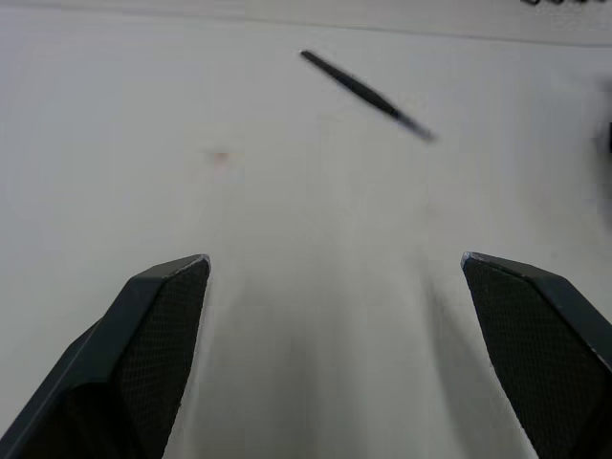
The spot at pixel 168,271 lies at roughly eight centimetres from the camera.
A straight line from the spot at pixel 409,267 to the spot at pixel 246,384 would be seven centimetres long.
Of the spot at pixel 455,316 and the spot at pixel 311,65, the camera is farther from the spot at pixel 311,65.
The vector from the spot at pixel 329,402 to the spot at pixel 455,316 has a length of five centimetres.
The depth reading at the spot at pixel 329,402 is ten centimetres.
